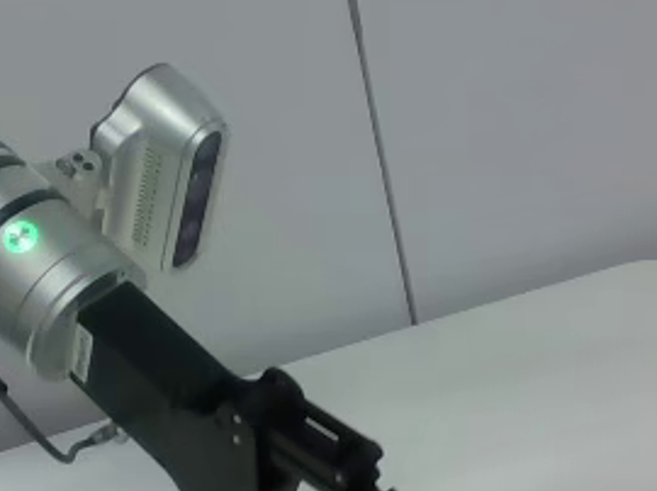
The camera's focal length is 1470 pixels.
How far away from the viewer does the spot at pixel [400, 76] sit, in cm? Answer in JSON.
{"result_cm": 91.3}

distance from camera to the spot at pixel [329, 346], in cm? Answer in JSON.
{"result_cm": 94.8}

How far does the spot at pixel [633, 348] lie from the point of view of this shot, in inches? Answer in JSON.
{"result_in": 32.4}

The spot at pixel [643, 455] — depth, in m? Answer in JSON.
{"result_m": 0.696}

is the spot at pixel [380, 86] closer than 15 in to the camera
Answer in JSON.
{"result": false}

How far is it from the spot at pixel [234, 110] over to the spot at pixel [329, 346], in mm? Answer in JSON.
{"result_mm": 167}

